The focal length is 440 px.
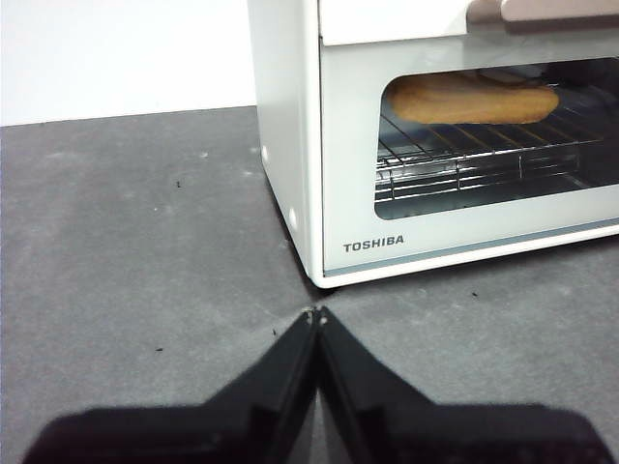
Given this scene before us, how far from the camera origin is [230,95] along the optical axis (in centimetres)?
70.6

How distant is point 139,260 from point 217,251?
0.062m

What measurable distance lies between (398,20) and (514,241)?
0.585ft

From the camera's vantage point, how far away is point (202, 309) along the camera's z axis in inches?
12.19

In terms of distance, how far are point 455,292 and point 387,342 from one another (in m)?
0.072

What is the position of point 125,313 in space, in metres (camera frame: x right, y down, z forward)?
(-0.134, 0.057, 0.308)

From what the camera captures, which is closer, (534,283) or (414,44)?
(414,44)

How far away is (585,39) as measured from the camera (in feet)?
0.773

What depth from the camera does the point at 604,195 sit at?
0.309 metres

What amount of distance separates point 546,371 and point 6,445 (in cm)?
29.9

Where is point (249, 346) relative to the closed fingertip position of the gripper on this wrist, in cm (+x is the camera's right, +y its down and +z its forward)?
(-4.4, 4.3, 15.7)

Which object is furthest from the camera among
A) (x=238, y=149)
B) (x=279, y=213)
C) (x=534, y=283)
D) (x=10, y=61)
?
(x=10, y=61)

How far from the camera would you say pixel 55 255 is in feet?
1.205

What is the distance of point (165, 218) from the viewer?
1.365ft

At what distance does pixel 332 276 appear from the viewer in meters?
0.284

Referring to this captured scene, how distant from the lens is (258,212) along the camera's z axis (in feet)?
1.389

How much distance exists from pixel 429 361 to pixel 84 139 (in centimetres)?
54.3

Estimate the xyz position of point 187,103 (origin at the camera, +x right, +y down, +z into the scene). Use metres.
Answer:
(-0.205, -0.204, 0.697)

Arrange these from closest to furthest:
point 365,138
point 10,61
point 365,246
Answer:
1. point 365,138
2. point 365,246
3. point 10,61

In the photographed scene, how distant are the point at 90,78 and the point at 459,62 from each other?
597 millimetres

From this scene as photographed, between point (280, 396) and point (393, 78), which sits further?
point (393, 78)

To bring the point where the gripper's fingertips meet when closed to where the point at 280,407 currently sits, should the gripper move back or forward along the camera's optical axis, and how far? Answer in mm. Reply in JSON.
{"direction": "back", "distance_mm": 47}

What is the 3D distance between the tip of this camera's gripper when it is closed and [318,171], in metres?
0.132

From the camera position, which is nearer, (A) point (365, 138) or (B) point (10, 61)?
(A) point (365, 138)

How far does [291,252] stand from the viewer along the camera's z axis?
366 millimetres

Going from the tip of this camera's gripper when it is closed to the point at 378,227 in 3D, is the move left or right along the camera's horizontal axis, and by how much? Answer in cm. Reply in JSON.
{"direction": "right", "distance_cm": 3.8}

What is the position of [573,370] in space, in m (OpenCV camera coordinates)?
(0.150, 0.081, 0.258)
